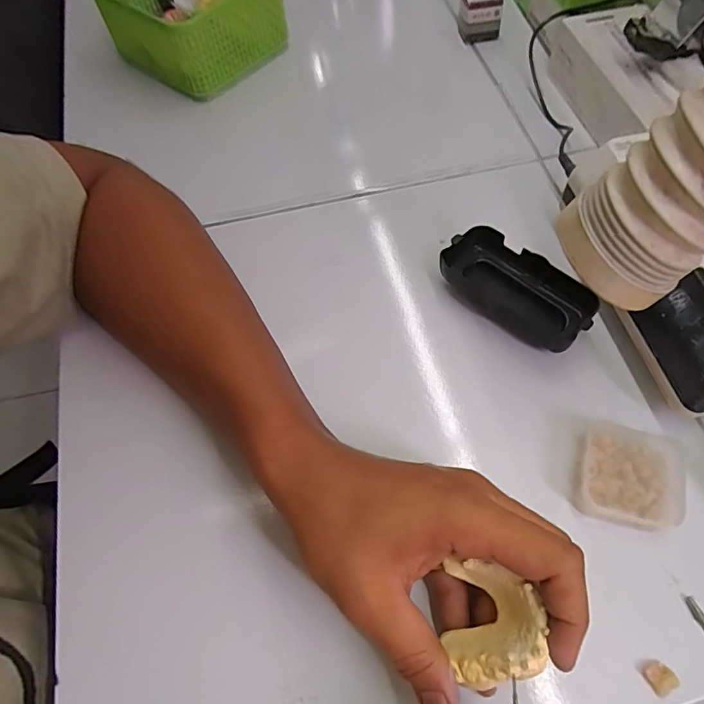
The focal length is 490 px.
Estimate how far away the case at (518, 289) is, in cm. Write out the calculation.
Endpoints: (453, 238), (588, 330)
Actual size: about 11.7 cm
Size in the image = sqrt((588 - 453)^2 + (330 - 238)^2) = 163 px
Distance from the camera = focal length * actual size / size in the image = 490 * 11.7 / 163 = 35.2 cm
